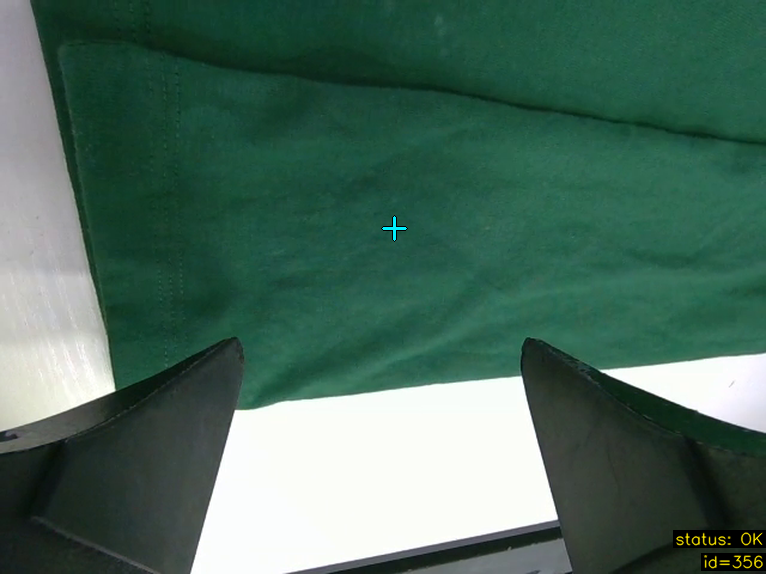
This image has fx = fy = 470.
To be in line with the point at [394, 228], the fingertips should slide 4 mm right.
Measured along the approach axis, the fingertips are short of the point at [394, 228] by 40 mm.
